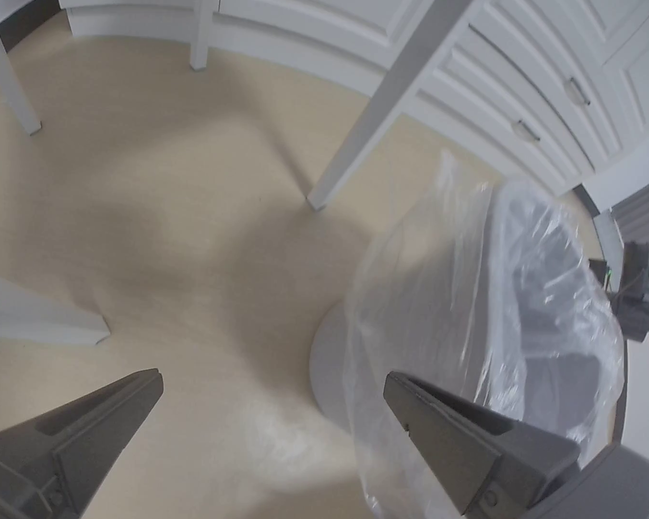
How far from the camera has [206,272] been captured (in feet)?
0.884

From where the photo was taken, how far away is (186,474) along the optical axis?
18.6cm

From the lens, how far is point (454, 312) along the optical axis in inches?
3.74

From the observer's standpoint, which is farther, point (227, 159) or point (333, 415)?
point (227, 159)

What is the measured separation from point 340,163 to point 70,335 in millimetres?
324

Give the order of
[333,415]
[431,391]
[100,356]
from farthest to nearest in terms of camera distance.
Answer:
[333,415], [100,356], [431,391]

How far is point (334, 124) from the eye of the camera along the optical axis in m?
0.454

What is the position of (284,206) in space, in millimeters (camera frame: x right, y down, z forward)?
(-56, -76, 345)

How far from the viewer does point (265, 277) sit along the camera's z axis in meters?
0.300

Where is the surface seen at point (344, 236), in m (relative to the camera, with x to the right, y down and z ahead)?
(0.029, -0.034, 0.372)

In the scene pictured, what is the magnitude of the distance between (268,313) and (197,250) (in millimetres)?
116

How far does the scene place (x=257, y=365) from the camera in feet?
0.858

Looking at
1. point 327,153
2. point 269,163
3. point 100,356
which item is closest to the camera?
point 100,356

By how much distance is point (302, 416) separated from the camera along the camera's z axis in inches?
10.38

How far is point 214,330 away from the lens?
25.3 cm

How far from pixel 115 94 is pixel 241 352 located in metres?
0.474

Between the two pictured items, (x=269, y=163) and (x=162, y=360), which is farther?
(x=269, y=163)

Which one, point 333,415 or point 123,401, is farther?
point 333,415

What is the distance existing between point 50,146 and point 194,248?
12.03 inches

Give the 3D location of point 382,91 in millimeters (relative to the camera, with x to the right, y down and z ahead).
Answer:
(58, -150, 200)

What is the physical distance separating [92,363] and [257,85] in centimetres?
52.8

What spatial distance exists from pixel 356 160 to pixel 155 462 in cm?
40.0

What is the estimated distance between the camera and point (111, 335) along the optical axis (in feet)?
0.652
